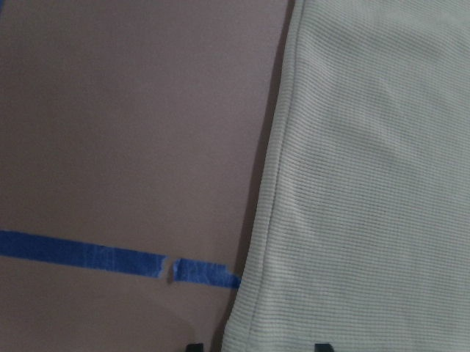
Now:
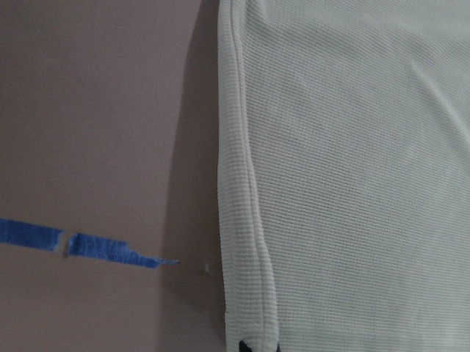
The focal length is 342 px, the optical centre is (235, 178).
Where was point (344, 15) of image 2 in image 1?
[424, 15]
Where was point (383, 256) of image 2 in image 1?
out of view
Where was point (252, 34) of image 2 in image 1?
[336, 42]
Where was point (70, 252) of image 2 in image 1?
[174, 278]
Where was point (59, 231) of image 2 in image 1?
[163, 257]
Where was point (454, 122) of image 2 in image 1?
out of view
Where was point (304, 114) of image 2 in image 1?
[391, 122]
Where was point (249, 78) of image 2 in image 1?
[335, 88]
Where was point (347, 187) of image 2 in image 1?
[439, 196]
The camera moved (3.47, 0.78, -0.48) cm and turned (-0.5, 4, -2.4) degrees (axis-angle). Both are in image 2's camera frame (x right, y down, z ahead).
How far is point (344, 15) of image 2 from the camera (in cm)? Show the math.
In image 1: (424, 15)
Lens distortion: small
With the camera's turn undone = (424, 15) rotated by (0.5, -4, 2.4) degrees = (401, 25)
Shift in x = 401 − 344 = 57 px
Pixels from centre = 401 − 235 = 166 px
Depth = (focal length × move right − pixels from centre × move ahead) / shift = (342 × 3.47 − 166 × (-0.48)) / 57 = (1186.74 − (-79.68)) / 57 = 1266.42 / 57 = 22.2 cm
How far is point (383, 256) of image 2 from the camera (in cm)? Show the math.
In image 1: out of view, so can't triangulate
Depth ≈ 21.9 cm
